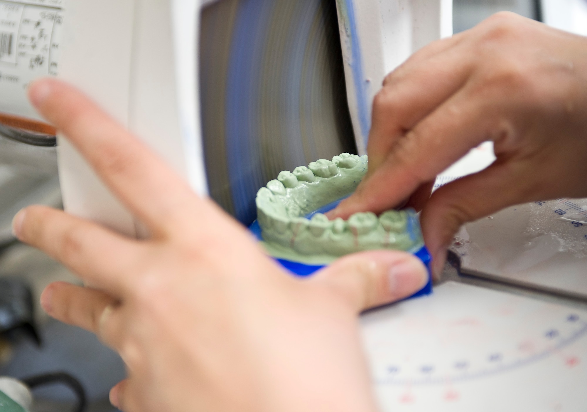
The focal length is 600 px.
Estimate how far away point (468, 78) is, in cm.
20.4
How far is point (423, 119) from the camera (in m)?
0.206
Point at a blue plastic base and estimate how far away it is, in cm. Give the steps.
Pixel: (314, 269)
Opposite edges: (249, 228), (430, 276)
Size in the image = sqrt((430 - 249)^2 + (276 - 228)^2) = 187 px
Actual size: about 6.3 cm
Depth = focal length * actual size / size in the image = 600 * 6.3 / 187 = 20.2 cm
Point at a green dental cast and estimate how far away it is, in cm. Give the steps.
Pixel: (319, 228)
Opposite edges: (257, 205), (419, 229)
Size in the image = sqrt((419 - 257)^2 + (229 - 205)^2) = 164 px
Actual size: about 5.6 cm
Depth = focal length * actual size / size in the image = 600 * 5.6 / 164 = 20.5 cm
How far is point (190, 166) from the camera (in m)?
0.168
